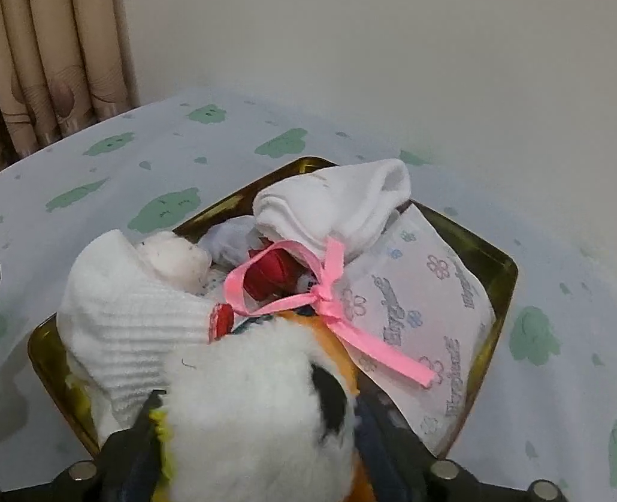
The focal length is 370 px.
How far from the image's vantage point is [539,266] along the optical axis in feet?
0.953

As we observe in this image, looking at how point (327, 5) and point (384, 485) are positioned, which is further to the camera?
point (327, 5)

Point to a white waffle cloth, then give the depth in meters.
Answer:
(127, 327), 0.118 meters

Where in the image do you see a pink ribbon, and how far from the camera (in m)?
(324, 303), 0.137 m

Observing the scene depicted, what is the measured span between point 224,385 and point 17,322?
196 millimetres

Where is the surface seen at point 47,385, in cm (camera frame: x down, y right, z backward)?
(5.7, -11.5, -12.5)

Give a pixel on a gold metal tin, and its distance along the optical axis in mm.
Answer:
(501, 279), 217 mm

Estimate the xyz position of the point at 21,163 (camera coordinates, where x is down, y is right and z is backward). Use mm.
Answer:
(-123, -343, -344)

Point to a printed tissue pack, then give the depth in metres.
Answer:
(420,303), 0.159 metres

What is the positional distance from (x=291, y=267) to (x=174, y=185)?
7.74 inches

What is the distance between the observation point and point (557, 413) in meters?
0.188

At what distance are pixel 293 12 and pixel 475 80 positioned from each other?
230 mm

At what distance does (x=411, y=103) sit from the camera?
372mm

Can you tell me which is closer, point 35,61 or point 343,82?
point 343,82

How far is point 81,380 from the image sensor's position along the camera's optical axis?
13.6cm

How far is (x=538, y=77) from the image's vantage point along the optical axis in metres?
0.270

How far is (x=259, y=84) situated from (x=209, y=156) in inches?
7.44

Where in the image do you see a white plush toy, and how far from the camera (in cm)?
(259, 435), 8.1 cm

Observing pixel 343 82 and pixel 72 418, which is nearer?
pixel 72 418

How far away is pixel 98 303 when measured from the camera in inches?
4.90

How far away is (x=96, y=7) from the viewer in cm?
51.3

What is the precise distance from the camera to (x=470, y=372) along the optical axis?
155 millimetres
